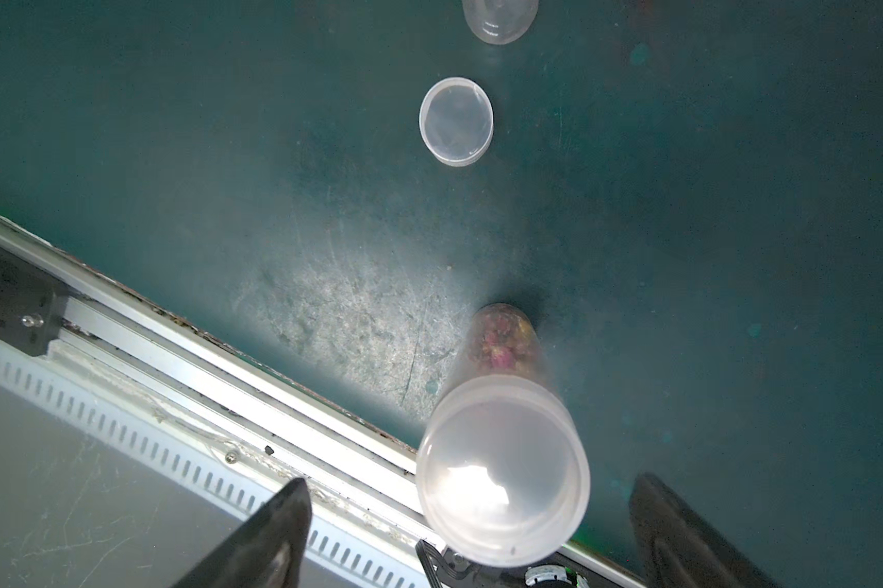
Q1. Project the fingertip-to-round lid at pixel (457, 112) vector onto the approach axis: how long is it? Answer in a sentence.
A1. In the gripper's forward direction, the gap from the tips to the round lid at pixel (457, 112) measures 23.0 cm.

Q2. Up-down offset from the TCP line to the round lid at pixel (457, 112), per the wrist camera? Answer in a sentence.
A2. The gripper-frame vertical offset from the gripper line to the round lid at pixel (457, 112) comes out to 9.0 cm up.

Q3. Give the horizontal offset in the image from the fingertips to the round lid at pixel (457, 112). Answer in a sentence.
A3. The arm's lateral step to align the jaws with the round lid at pixel (457, 112) is 1.1 cm to the left.

